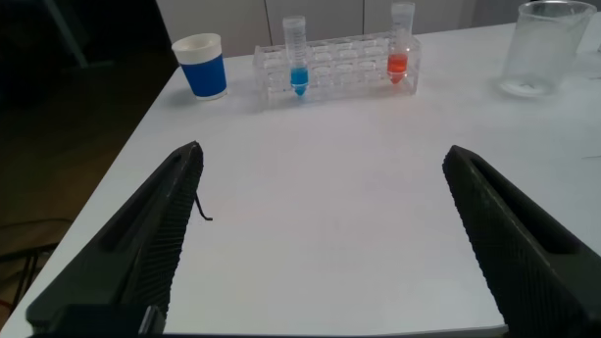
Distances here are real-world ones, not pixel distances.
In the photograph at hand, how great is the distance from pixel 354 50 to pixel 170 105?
0.315 meters

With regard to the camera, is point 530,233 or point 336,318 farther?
point 336,318

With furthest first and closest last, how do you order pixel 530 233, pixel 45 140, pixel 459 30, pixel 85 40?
pixel 85 40 → pixel 45 140 → pixel 459 30 → pixel 530 233

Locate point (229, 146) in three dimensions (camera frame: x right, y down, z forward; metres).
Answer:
(-0.095, -0.030, 0.424)

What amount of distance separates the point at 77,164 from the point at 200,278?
196.3 centimetres

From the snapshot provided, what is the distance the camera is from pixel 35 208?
1.564 meters

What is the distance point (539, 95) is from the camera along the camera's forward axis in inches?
17.28

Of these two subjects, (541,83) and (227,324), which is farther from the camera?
(541,83)

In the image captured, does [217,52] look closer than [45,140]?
Yes

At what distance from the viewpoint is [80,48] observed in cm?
308.2

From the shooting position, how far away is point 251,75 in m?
0.585

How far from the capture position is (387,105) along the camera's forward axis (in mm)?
460

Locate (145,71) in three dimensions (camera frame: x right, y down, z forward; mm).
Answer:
(-1366, -864, 2735)

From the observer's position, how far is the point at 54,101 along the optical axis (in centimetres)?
248.3

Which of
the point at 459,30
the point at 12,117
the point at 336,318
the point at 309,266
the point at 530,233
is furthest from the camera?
the point at 12,117

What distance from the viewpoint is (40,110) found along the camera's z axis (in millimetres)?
2385

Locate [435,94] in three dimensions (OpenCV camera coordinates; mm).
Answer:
(199, -110, 468)

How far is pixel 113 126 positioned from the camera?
2.086 meters

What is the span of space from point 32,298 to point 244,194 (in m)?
0.213

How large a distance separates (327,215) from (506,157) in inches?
8.41

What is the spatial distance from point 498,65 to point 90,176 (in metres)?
1.917

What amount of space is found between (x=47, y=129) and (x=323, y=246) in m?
2.607

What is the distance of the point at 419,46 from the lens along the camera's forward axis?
0.442 m
